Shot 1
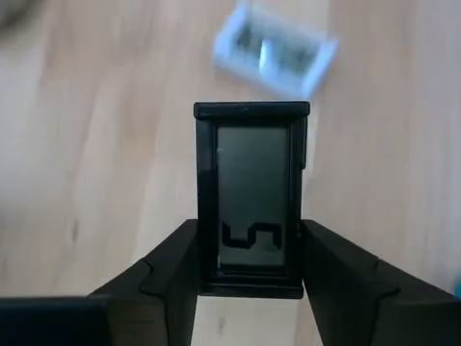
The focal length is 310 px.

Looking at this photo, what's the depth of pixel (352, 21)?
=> 18.8cm
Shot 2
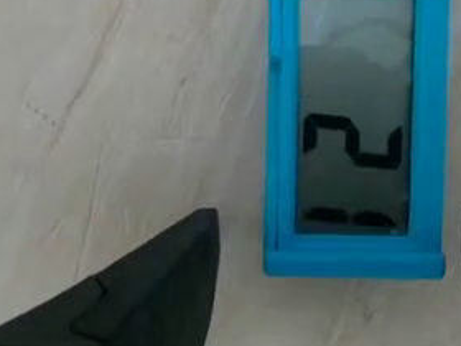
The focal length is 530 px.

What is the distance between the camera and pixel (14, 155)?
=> 11.4cm
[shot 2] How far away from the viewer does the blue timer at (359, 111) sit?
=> 9.6cm
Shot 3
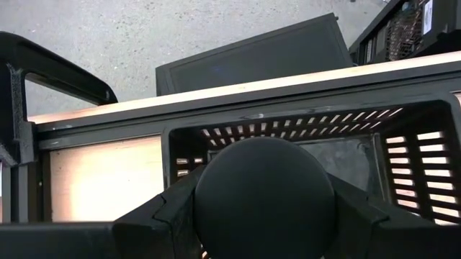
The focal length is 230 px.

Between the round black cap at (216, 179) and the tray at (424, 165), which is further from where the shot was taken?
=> the tray
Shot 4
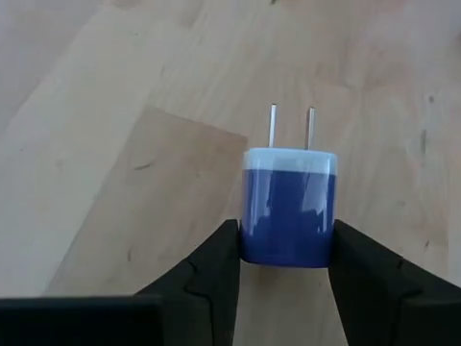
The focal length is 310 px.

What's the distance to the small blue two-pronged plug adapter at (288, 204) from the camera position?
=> 9.3cm
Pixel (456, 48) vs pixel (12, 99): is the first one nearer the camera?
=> no
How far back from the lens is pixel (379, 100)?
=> 14.9cm
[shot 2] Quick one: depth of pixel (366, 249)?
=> 9.6cm
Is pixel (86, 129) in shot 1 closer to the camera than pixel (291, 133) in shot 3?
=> no
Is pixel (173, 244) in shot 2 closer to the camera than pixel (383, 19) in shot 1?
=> yes
